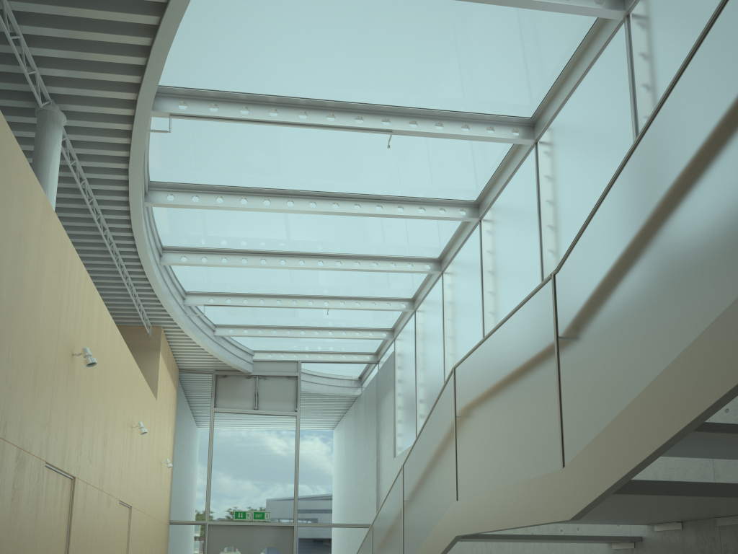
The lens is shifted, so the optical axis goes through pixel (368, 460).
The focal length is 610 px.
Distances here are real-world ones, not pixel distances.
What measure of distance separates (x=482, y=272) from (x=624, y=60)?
10.9ft

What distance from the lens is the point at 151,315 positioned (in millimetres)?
10808

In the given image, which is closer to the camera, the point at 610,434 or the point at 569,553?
the point at 610,434

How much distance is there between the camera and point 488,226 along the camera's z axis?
8.26 m

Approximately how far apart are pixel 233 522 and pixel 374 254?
6.92m

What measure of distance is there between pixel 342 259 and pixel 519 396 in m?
7.24

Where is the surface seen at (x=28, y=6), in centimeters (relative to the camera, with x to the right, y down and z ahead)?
(-252, -336, 453)

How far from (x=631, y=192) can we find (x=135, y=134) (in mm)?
5231

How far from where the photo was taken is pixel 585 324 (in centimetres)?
278

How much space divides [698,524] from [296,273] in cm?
808

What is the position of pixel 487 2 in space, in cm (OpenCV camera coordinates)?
(98, -378, 506)

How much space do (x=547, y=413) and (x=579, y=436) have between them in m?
0.34

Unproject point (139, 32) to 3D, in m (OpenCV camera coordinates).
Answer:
(-1.82, -3.39, 4.86)

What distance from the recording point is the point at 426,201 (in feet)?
27.6

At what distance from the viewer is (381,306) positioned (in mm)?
11775

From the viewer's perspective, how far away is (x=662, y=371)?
7.27 feet

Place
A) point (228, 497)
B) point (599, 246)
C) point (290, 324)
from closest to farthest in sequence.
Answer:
point (599, 246), point (290, 324), point (228, 497)

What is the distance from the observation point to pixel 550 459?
3055mm

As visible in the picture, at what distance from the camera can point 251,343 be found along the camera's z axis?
46.0ft

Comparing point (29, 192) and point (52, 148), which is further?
point (52, 148)

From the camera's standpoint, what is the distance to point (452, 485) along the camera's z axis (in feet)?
14.7

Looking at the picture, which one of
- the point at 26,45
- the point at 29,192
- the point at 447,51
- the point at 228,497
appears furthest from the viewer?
the point at 228,497

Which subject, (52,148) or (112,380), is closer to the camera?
(52,148)
